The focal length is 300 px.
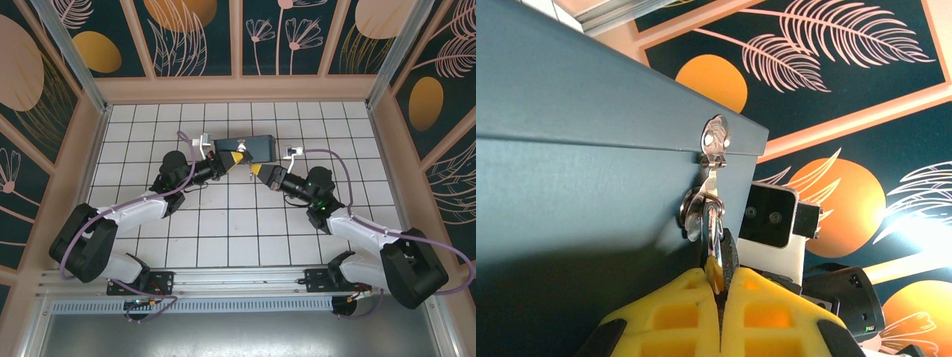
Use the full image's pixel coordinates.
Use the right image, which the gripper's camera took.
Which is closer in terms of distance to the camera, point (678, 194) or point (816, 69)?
point (678, 194)

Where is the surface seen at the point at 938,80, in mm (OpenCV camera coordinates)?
(487, -215, 628)

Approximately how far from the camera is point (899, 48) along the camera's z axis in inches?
24.99

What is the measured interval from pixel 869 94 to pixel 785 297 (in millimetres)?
700

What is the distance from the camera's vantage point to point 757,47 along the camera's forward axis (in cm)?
67.7

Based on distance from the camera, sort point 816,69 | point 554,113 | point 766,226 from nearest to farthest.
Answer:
point 554,113 < point 766,226 < point 816,69

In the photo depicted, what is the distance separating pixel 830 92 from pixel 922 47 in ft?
0.69

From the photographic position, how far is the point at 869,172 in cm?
66.1

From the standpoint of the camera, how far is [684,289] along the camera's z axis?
0.258 ft

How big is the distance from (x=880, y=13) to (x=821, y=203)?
0.43 metres

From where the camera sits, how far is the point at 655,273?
9.2 cm

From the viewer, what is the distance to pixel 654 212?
0.276ft

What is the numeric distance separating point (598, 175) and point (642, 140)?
0.01 m

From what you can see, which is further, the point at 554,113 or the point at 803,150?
the point at 803,150

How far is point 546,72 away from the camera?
45 millimetres

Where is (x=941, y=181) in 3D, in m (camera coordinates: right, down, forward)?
(0.505, 0.002, 0.641)

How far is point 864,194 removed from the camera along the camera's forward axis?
66.6cm
